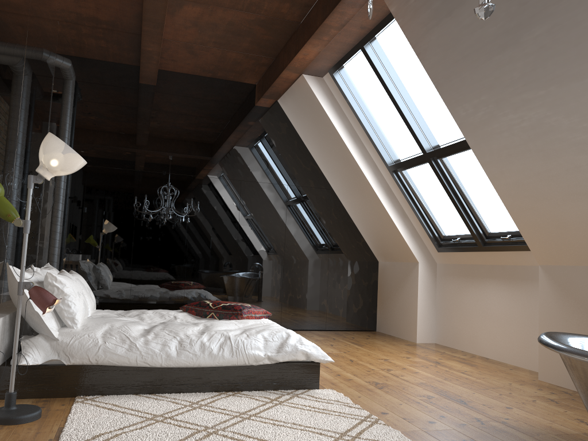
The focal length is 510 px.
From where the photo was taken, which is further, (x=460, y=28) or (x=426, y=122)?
(x=426, y=122)

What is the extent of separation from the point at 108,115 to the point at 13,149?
8.68 ft

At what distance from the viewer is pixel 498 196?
491 centimetres

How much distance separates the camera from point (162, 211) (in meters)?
6.57

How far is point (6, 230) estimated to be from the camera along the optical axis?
3901 mm

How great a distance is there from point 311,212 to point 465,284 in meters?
2.33

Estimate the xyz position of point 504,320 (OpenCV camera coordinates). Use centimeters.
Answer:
(218, 103, 527)

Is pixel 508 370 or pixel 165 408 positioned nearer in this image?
pixel 165 408

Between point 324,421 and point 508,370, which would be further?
point 508,370

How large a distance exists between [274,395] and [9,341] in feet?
5.81

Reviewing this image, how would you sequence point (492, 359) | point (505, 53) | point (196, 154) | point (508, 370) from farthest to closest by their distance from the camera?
point (196, 154) → point (492, 359) → point (508, 370) → point (505, 53)

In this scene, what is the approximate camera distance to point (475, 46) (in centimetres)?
372

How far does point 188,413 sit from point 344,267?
15.0 feet

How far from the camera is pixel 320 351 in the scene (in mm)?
3647

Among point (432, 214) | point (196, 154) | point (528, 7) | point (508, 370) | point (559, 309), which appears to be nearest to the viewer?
point (528, 7)

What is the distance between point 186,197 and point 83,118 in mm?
1596

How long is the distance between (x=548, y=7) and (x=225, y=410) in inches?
123

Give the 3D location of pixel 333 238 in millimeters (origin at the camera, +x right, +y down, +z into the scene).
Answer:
(561, 258, 7267)

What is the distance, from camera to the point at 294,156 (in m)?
7.17

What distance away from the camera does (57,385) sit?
318cm

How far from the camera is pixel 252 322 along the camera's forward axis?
425cm

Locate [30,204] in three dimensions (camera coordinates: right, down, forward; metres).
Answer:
(-1.48, -0.09, 2.86)

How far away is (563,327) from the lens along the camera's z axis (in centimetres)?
423
